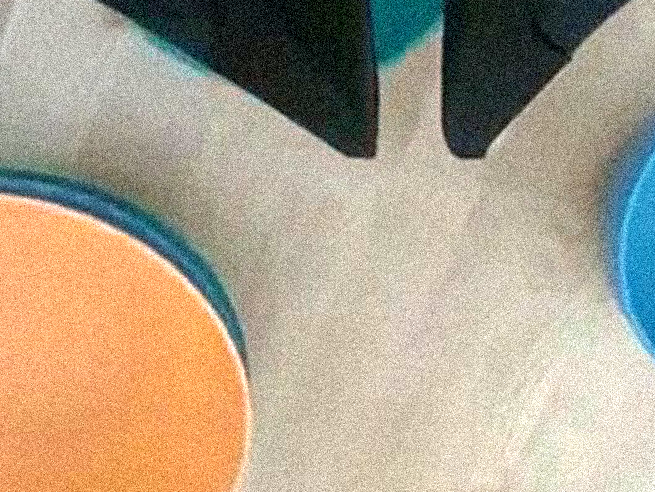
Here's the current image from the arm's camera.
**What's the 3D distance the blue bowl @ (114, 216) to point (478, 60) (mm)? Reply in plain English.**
About 232 mm.

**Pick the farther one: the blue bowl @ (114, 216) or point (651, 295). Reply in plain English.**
It's point (651, 295).

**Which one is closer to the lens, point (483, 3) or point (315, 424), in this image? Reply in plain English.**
That would be point (483, 3).

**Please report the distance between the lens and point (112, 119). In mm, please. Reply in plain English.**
371 mm from the camera.

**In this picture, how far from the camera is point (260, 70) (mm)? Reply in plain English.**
It's about 83 mm away.

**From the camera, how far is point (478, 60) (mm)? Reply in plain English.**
Roughly 75 mm.

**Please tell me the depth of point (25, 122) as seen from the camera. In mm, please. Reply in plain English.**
I'd say 368 mm.

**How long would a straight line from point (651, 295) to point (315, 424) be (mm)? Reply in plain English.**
About 183 mm.

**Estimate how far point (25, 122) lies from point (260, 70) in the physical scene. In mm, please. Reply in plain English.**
It's about 310 mm.

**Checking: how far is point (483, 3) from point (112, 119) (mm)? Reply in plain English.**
About 325 mm, straight-line.

